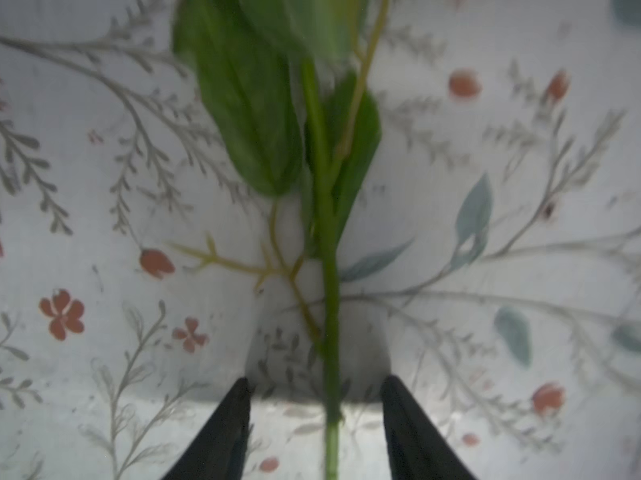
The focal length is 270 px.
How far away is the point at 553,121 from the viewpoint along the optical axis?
8.3 centimetres

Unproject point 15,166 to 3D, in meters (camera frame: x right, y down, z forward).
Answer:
(-0.098, -0.022, 0.085)

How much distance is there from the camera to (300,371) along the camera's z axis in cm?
9.6

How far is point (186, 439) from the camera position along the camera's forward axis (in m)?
0.100

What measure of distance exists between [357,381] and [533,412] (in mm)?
65

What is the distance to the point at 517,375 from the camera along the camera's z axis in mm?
96

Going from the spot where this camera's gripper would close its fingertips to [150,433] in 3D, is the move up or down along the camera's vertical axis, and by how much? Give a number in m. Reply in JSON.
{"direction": "down", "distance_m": 0.017}

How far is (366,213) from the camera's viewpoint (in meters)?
0.087

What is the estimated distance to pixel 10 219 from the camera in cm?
8.8

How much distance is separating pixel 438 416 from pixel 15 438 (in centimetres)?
16.0

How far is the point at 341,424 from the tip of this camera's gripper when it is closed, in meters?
0.016

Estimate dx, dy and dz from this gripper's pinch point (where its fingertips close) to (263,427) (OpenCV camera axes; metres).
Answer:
(-0.019, 0.014, 0.005)

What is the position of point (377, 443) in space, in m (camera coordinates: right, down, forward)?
(0.021, 0.071, 0.100)

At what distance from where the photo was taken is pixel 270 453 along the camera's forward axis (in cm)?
10.1

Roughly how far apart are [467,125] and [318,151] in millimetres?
46

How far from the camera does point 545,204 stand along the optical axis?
0.285 feet

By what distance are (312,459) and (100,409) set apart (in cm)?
8.1

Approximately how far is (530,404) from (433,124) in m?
0.098

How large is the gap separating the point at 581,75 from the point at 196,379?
0.154 metres

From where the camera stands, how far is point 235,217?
87 millimetres

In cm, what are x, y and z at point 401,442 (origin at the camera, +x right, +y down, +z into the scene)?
(2.1, 4.9, 7.0)

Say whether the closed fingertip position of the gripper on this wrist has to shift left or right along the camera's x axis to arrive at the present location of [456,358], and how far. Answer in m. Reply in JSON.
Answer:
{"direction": "right", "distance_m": 0.050}
